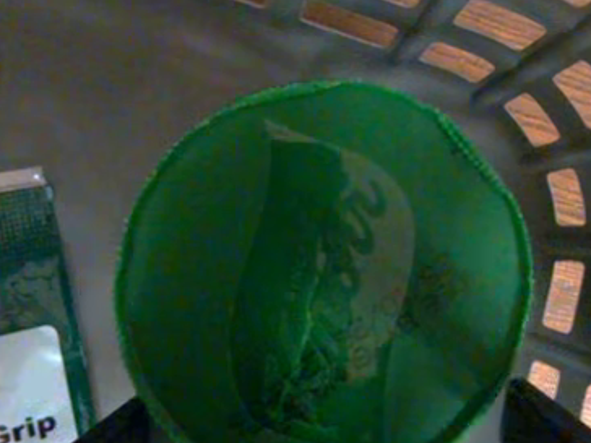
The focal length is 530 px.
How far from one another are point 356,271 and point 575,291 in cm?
8.6

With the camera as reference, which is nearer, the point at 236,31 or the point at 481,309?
the point at 481,309

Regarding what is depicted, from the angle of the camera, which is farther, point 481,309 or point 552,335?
point 552,335

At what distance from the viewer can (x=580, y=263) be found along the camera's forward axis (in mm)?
138

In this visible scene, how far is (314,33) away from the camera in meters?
0.155

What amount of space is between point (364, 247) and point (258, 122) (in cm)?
2.6

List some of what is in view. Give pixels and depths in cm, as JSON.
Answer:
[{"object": "round green pack", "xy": [325, 289], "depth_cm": 8.4}]

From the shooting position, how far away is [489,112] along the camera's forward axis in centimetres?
15.2

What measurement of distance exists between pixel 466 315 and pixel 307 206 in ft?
0.100

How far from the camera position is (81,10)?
161 millimetres

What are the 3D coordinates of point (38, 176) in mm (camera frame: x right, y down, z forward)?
(-74, -13, 159)

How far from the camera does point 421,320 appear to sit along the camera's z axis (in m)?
0.082

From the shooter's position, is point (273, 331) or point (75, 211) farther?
point (75, 211)

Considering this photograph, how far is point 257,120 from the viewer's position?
0.083 metres

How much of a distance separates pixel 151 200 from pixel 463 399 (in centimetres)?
5.5

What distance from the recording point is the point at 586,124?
129mm

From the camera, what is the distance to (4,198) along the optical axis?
0.157 m

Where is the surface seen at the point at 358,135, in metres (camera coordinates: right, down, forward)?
(0.010, -0.014, 0.084)
